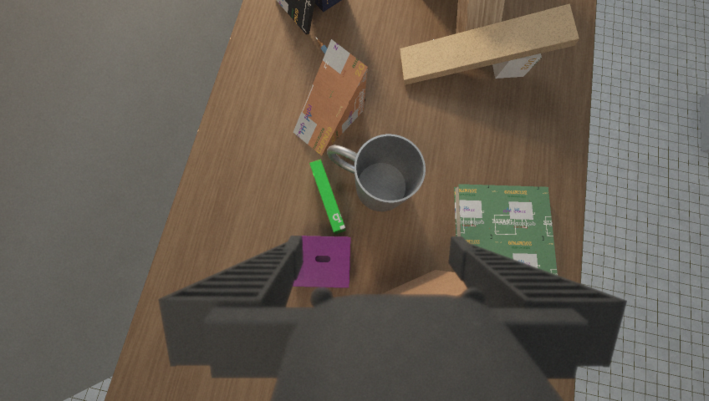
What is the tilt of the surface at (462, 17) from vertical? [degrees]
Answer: 0 degrees.
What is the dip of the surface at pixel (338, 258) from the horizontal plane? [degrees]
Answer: 0 degrees.
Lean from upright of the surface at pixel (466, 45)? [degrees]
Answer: 73 degrees.
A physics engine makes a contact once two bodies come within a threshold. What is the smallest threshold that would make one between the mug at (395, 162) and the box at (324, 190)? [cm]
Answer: 1.0cm.
